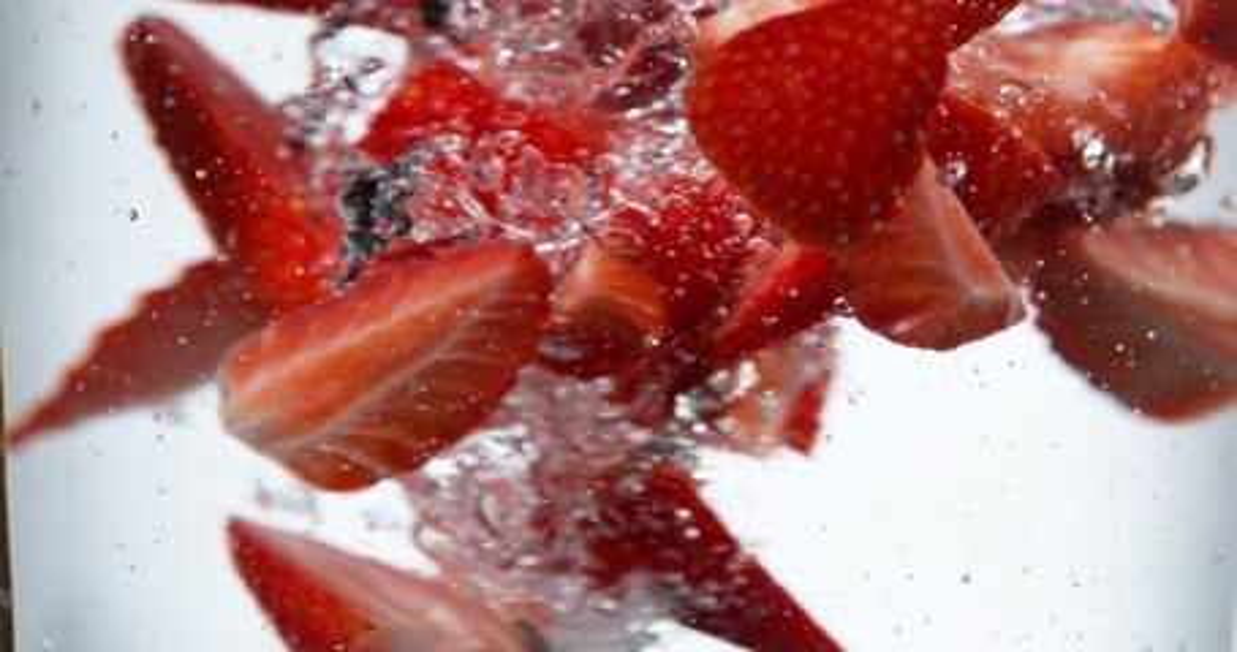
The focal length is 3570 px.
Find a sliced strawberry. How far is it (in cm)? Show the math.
Position in the image: (387, 365)
Edges: (237, 436), (550, 283)
Size in pixels = sqrt((550 - 237)^2 + (436 - 283)^2) = 348 px
True size ≈ 3.4 cm
Distance = focal length * true size / size in pixels = 3570 * 3.4 / 348 = 34.9 cm
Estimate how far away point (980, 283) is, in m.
0.346
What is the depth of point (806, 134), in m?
0.326
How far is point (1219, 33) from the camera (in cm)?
36.7
